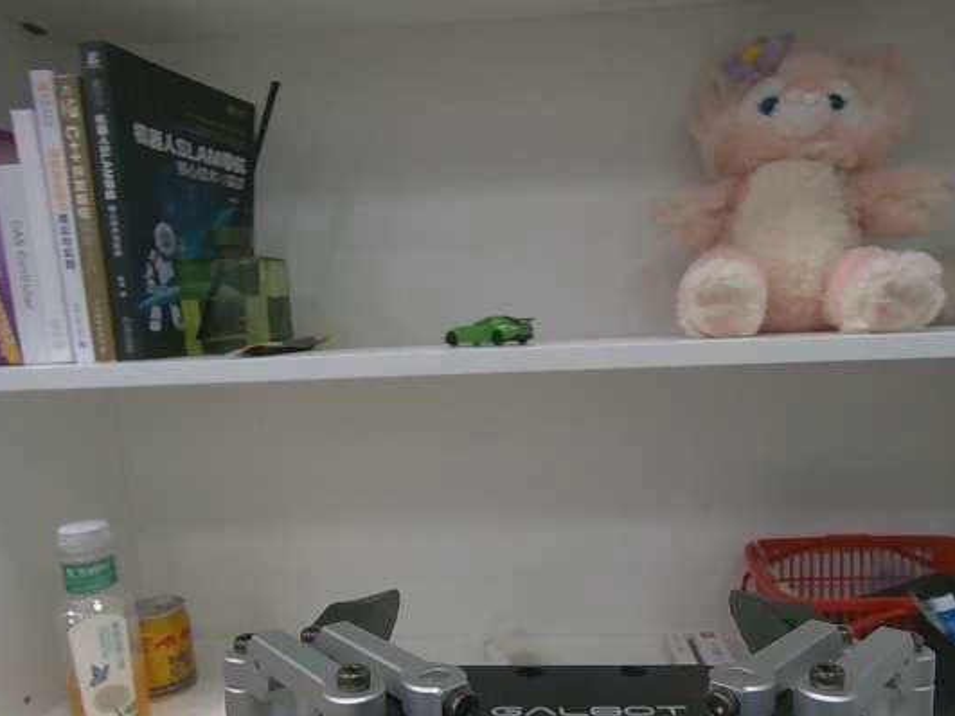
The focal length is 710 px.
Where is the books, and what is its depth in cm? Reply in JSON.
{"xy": [87, 205], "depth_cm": 59.1}
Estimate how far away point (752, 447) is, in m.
0.77
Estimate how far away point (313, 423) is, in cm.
80.4
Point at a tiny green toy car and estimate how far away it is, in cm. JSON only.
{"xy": [488, 328], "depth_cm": 59.4}
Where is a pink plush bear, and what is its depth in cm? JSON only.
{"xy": [795, 200], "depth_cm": 61.0}
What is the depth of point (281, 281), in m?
0.67
